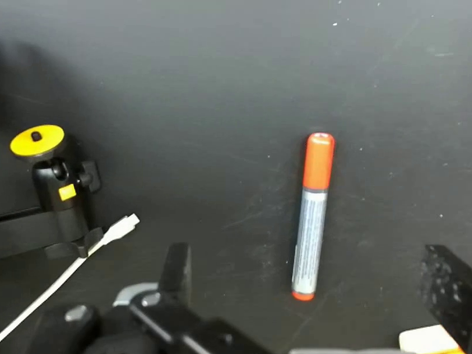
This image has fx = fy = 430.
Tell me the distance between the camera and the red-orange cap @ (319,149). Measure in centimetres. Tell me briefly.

About 28.6 cm from the camera.

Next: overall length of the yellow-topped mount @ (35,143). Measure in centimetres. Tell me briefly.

3.4 cm or so.

